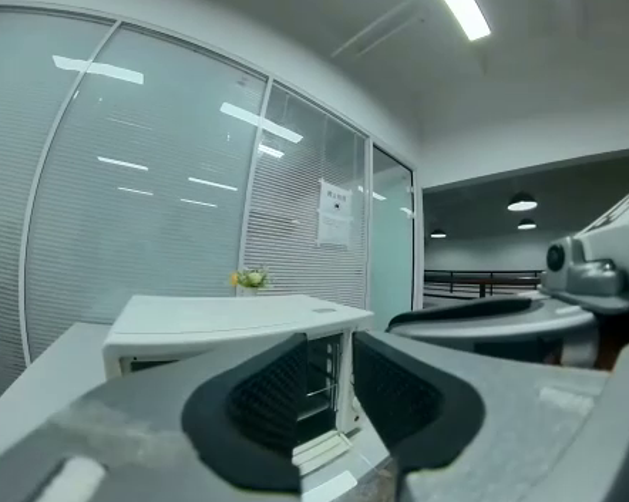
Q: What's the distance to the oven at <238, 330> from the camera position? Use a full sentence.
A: Measured from the camera, the oven at <238, 330> is 27.7 cm away.
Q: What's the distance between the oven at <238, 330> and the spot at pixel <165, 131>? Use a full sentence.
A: As the crow flies, the oven at <238, 330> to the spot at pixel <165, 131> is 117.8 cm.
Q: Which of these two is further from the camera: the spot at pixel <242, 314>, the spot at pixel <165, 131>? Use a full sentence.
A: Depth comparison of the spot at pixel <242, 314> and the spot at pixel <165, 131>: the farther is the spot at pixel <165, 131>.
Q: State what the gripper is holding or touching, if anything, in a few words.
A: Nothing visible between the fingers
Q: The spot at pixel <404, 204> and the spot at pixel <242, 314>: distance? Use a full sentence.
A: The distance of the spot at pixel <404, 204> from the spot at pixel <242, 314> is about 239.4 cm.
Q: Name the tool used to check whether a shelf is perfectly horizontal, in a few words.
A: A spirit level
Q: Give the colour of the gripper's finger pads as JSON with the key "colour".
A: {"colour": "black"}
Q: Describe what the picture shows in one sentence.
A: A gripper with two fingers faces a white oven-like appliance with its door open, in a room with glass partition walls, blinds and a small bunch of flowers behind the appliance.
